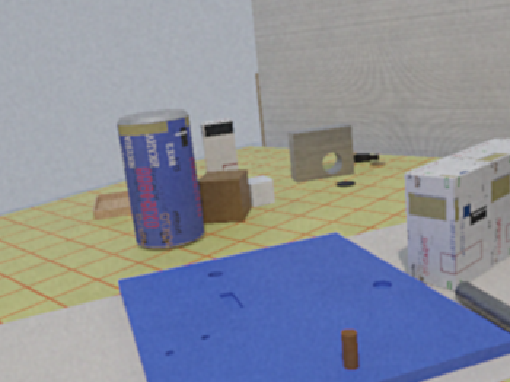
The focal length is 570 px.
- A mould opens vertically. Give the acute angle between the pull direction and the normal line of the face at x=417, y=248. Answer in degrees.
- Roughly 90 degrees.
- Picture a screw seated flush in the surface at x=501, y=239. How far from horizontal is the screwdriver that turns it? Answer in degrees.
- Roughly 0 degrees.
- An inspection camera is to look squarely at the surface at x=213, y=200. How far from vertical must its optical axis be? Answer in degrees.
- Roughly 90 degrees.
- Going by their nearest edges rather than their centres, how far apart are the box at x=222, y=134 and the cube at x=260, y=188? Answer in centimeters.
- Roughly 8cm.
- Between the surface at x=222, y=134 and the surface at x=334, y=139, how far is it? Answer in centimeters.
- Roughly 14cm.
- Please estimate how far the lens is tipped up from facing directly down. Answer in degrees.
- Roughly 76 degrees.
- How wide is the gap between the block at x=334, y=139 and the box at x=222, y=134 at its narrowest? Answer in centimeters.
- Roughly 7cm.
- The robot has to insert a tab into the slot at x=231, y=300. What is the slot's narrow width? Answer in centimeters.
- Roughly 1cm.
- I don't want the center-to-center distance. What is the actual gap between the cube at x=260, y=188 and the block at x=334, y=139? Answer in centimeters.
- Roughly 7cm.
